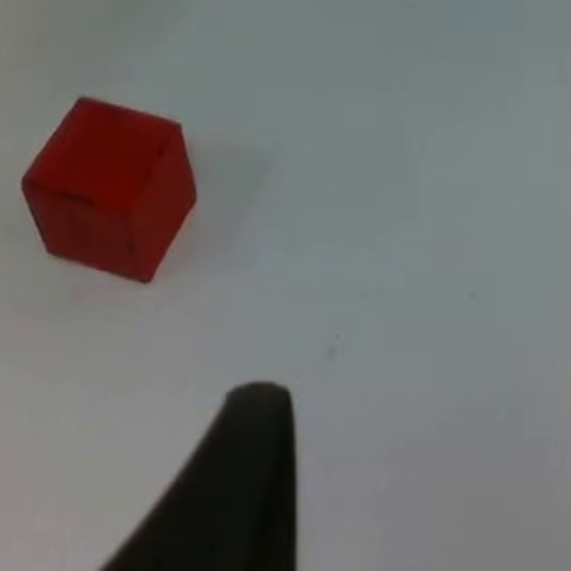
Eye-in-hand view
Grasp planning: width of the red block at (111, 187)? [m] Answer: 0.066 meters.
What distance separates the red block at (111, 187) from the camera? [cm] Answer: 42.8 centimeters.
